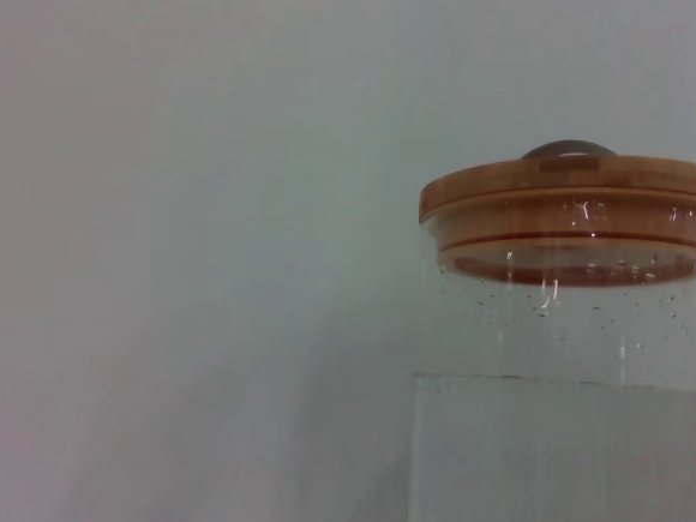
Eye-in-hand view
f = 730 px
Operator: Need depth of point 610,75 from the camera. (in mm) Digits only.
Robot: 519
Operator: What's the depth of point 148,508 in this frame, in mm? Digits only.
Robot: 422
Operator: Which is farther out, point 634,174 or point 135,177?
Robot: point 135,177
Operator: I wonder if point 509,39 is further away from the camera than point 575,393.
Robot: Yep.
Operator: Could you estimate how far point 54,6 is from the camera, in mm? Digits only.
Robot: 473
